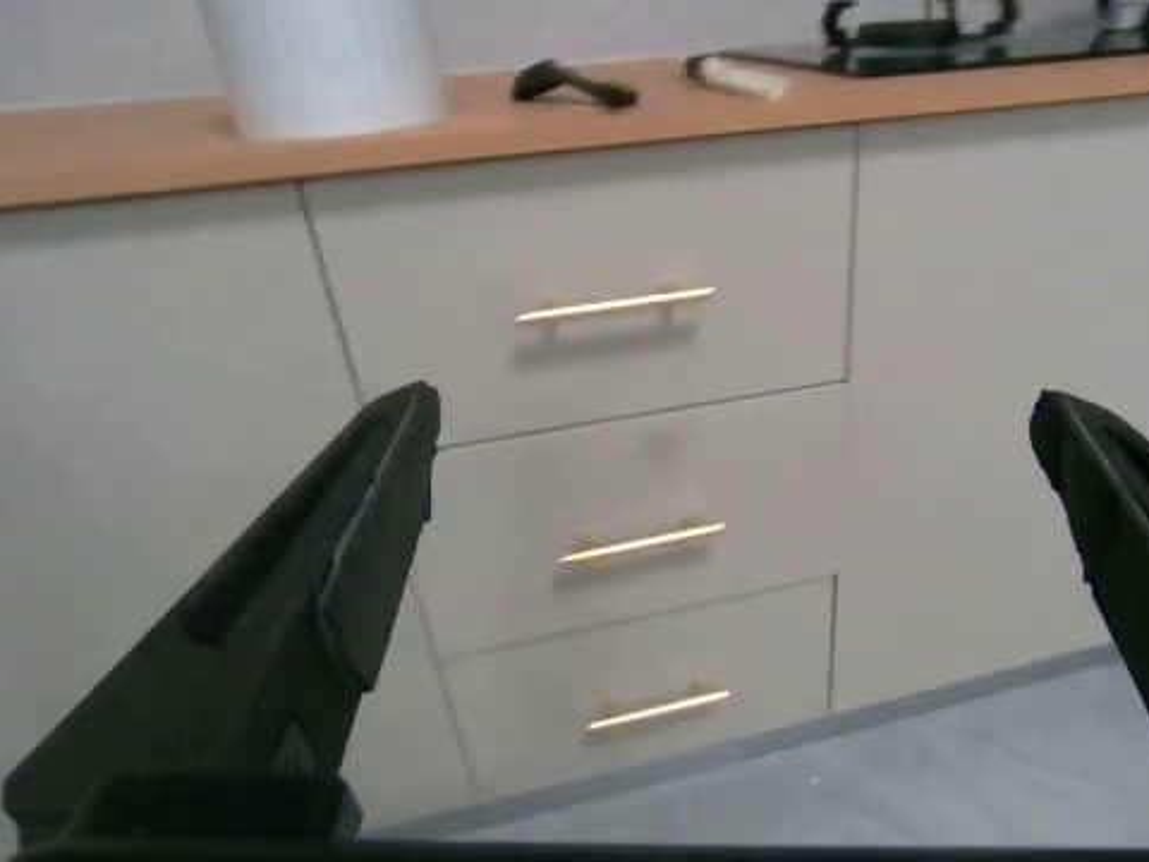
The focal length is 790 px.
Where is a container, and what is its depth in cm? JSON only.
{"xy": [321, 58], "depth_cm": 49.7}
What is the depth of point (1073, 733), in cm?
94.2
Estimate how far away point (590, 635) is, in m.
0.80
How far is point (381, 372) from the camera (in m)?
0.60
